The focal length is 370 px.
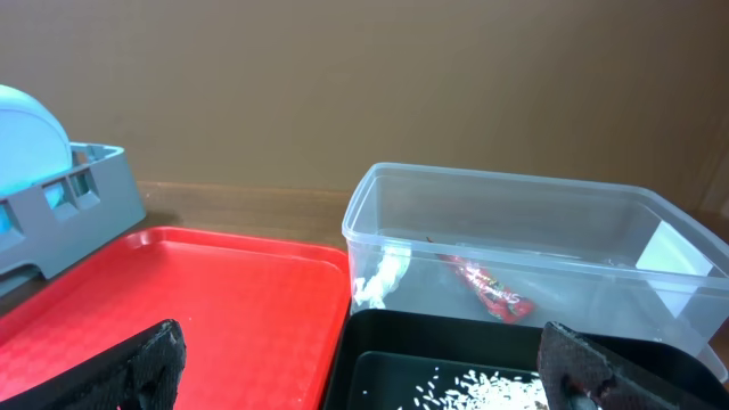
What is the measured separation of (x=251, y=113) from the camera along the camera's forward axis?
59.0cm

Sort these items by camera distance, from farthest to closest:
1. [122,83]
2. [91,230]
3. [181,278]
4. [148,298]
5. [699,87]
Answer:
[122,83]
[699,87]
[91,230]
[181,278]
[148,298]

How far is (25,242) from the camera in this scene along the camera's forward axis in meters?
0.376

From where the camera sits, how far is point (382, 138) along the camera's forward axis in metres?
0.587

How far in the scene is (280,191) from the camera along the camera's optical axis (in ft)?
2.054

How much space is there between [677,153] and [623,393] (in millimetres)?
657

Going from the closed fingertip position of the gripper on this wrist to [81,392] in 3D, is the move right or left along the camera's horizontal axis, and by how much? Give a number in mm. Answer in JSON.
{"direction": "left", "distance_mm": 46}

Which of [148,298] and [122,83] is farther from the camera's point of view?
[122,83]

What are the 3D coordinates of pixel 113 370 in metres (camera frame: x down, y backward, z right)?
(0.031, -0.068, -0.046)

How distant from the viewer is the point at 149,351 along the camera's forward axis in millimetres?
79

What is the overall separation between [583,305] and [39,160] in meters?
0.539

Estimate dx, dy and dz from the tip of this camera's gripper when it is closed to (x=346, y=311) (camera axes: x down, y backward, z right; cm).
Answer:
(6.8, -25.8, -1.3)

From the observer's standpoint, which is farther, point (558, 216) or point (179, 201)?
point (179, 201)

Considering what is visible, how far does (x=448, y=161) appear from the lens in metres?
0.593

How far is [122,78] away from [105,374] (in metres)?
0.659

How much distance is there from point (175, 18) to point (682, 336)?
0.694 metres

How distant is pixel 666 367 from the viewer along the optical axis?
0.284 metres

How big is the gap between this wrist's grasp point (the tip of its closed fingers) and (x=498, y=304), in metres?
0.242

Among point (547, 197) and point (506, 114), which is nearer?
point (547, 197)

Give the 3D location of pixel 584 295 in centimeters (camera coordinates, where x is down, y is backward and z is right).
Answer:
(7.0, -28.1, 17.2)

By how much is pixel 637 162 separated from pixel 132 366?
0.686 meters

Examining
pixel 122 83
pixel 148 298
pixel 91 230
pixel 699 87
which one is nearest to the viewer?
pixel 148 298

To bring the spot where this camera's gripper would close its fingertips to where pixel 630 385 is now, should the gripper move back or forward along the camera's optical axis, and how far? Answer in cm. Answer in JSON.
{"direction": "back", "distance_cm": 3.1}

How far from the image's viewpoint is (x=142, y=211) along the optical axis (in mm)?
530

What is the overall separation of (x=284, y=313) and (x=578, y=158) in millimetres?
495

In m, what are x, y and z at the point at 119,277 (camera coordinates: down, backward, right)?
(0.081, -0.407, -0.269)

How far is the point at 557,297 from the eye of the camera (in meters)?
0.288
